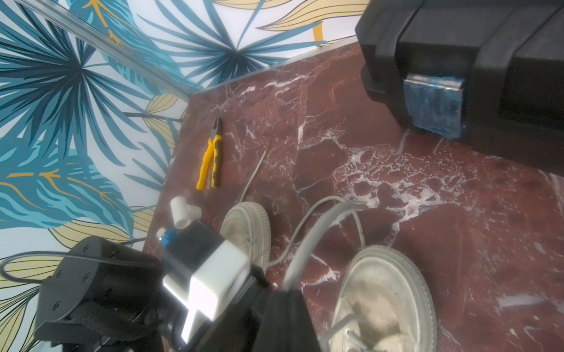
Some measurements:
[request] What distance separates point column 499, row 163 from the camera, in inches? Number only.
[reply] 10.0
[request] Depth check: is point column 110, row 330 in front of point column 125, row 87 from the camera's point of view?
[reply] Yes.
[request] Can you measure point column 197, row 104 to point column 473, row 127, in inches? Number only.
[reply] 27.0
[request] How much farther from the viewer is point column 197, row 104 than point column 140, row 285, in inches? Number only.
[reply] 20.2
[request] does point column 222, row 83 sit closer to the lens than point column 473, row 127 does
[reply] No.
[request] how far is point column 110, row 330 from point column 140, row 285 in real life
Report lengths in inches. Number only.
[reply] 1.3
